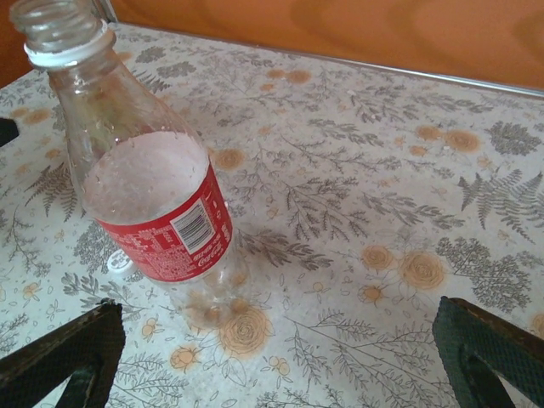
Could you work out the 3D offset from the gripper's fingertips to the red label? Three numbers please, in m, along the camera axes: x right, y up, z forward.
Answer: -0.055, 0.011, 0.084
